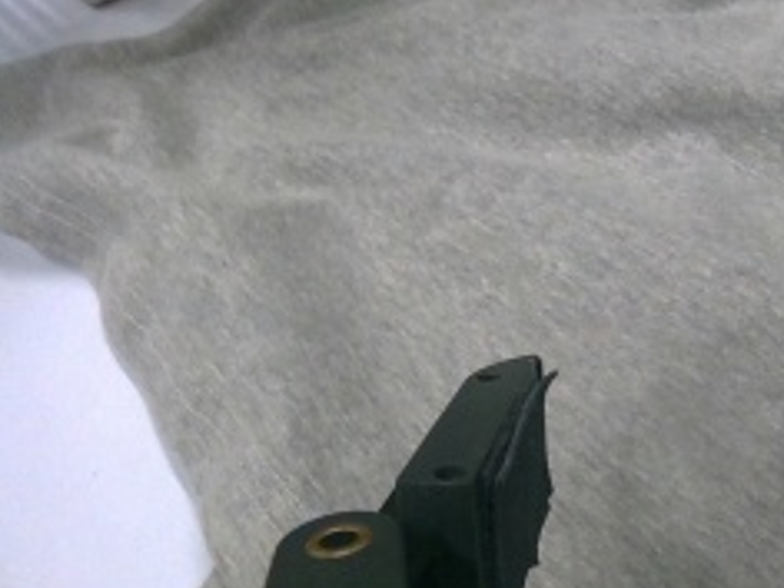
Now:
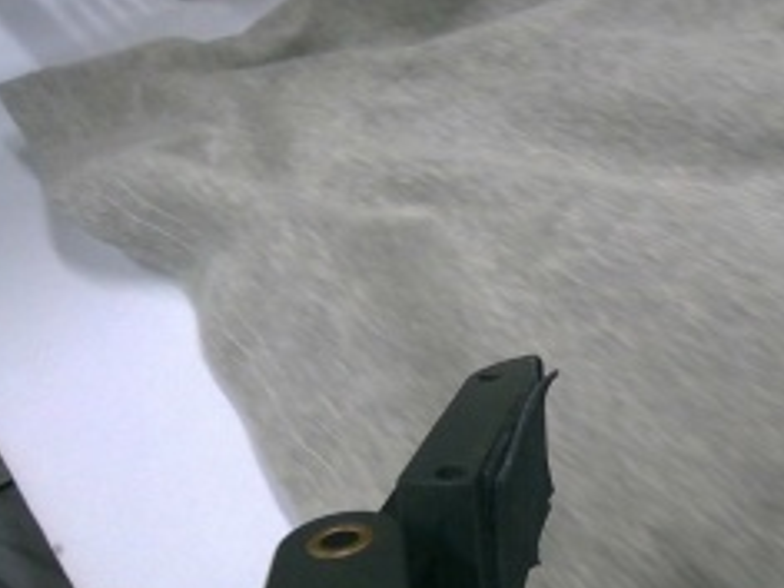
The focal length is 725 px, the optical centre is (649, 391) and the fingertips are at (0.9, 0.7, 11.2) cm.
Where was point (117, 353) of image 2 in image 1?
[21, 340]
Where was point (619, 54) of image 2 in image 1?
[508, 37]
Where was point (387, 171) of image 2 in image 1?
[285, 156]
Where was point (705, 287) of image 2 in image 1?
[576, 246]
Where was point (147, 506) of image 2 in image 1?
[46, 479]
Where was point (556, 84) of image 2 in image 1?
[450, 68]
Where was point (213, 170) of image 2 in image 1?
[110, 158]
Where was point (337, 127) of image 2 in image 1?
[239, 117]
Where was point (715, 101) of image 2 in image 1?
[596, 75]
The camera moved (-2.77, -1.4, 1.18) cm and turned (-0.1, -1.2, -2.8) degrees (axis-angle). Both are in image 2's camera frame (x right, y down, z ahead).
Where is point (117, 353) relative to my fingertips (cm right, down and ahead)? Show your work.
Same point in image 1: (21, 340)
Lens distortion: small
With the camera's turn undone = (21, 340) rotated by (0.1, 1.2, 2.8) degrees = (50, 310)
Parallax in x = 50 − 117 = -67 px
Pixels from centre = 50 − 649 = -599 px
Depth = (focal length × move right − pixels from centre × move ahead) / parallax = (725 × (-2.77) − (-599) × 1.18) / (-67) = (-2008.25 − (-706.82)) / (-67) = -1301.43 / (-67) = 19.4 cm
Right of the camera ≈ -14.4 cm
Down from the camera ≈ -1.0 cm
From the fingertips = (right, down, depth) − fingertips = (-14.4, -1.0, 19.4) − (0.9, 0.7, 11.2) = (-15.3, -1.7, 8.2) cm
Would closing now pinch that exact spot? no
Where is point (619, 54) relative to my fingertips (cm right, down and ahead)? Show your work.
Same point in image 1: (508, 37)
Lens distortion: small
With the camera's turn undone = (508, 37) rotated by (0.1, 1.2, 2.8) degrees = (541, 31)
Parallax in x = 541 − 619 = -78 px
Pixels from centre = 541 − 649 = -108 px
Depth = (focal length × move right − pixels from centre × move ahead) / parallax = (725 × (-2.77) − (-108) × 1.18) / (-78) = (-2008.25 − (-127.44)) / (-78) = -1880.81 / (-78) = 24.1 cm
Right of the camera = (x − centre x) × depth / focal length = (619 − 649) × 24.1 / 725 = -1.0 cm
Down from the camera = (y − centre y) × depth / focal length = (54 − 391) × 24.1 / 725 = -11.2 cm
From the fingertips = (right, down, depth) − fingertips = (-1.0, -11.2, 24.1) − (0.9, 0.7, 11.2) = (-1.9, -11.9, 12.9) cm
Would closing now pinch that exact spot? no
